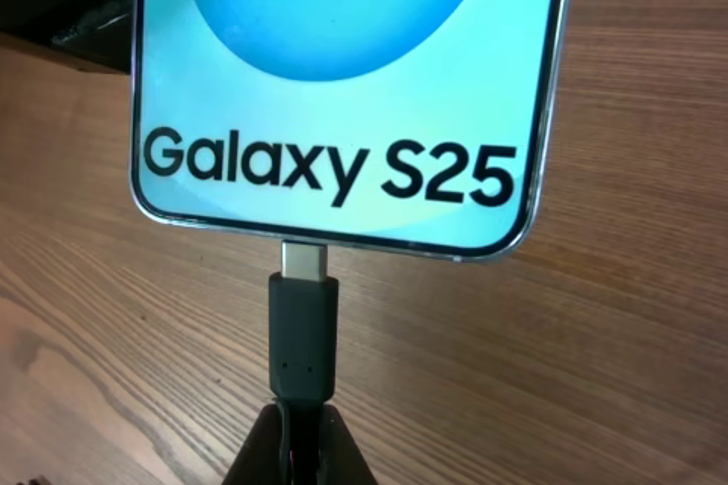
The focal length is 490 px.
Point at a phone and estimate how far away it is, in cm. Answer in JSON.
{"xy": [342, 95], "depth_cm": 8.0}
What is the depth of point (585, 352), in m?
0.281
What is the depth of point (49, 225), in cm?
54.7
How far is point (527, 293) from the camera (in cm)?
30.1
